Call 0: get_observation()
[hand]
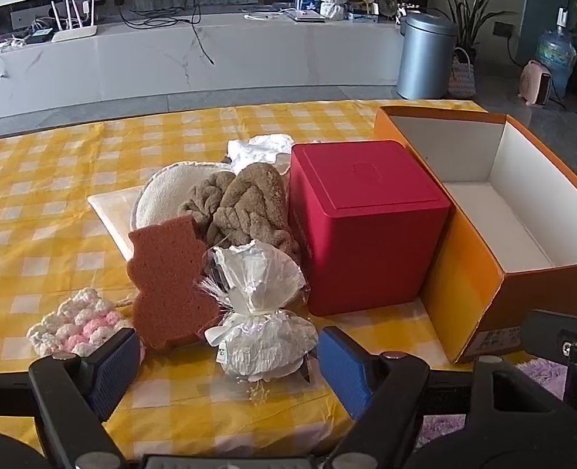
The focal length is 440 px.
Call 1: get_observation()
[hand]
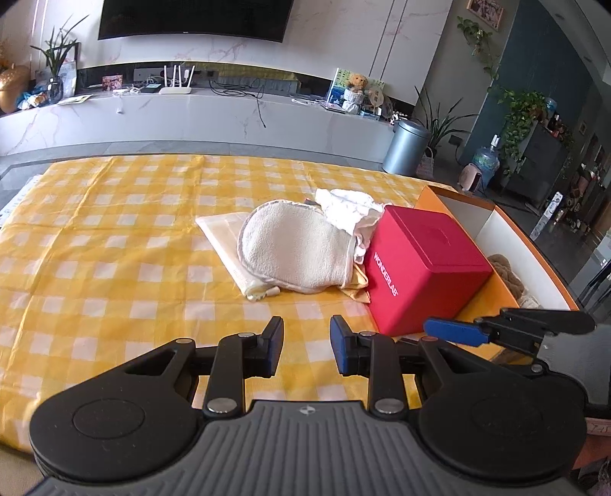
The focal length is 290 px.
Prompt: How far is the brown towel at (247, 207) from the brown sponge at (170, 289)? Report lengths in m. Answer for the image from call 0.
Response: ~0.099 m.

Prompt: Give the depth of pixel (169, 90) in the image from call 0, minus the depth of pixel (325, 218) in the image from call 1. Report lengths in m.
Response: 1.399 m.

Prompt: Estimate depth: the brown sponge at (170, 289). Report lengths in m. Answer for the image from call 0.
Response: ~0.361 m.

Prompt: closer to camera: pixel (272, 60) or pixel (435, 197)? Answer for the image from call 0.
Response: Pixel (435, 197).

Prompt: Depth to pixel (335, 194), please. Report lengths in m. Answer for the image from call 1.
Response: ~0.439 m.

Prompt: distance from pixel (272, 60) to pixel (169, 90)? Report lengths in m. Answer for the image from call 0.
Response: ~0.476 m.

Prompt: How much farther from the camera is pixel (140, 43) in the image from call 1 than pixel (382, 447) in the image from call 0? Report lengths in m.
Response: 1.140 m.

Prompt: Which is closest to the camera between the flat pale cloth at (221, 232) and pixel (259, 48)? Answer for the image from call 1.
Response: The flat pale cloth at (221, 232).

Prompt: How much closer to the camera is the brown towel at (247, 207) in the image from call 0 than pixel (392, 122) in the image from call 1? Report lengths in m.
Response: 1.493 m.

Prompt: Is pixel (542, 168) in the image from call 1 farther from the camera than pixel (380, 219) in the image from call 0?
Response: Yes.

